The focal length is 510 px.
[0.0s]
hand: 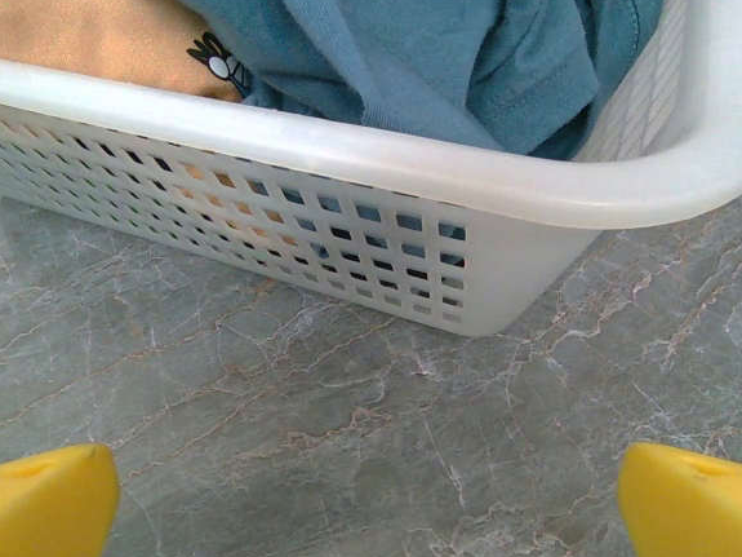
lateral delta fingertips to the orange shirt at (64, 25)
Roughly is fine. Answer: left 0.08m
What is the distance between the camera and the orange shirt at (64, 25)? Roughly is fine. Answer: 0.14m
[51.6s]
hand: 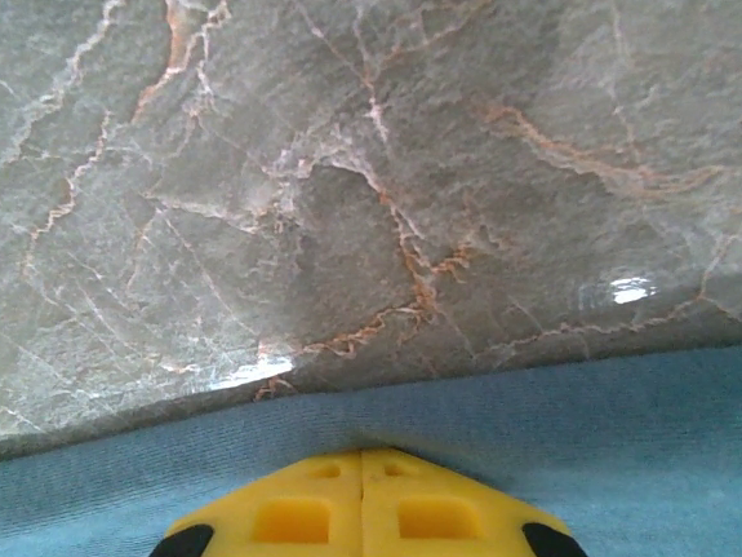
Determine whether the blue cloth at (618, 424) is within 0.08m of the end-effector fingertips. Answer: yes
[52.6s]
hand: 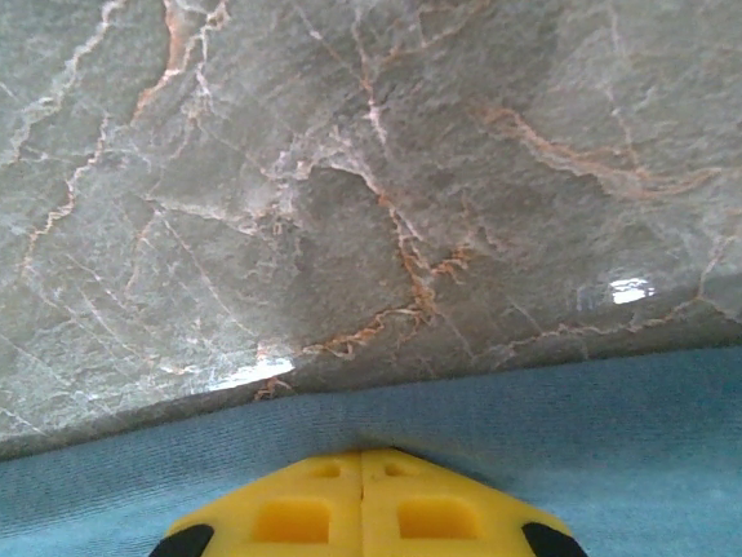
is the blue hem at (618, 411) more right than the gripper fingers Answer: yes
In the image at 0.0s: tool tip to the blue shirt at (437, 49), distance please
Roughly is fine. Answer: 0.11m
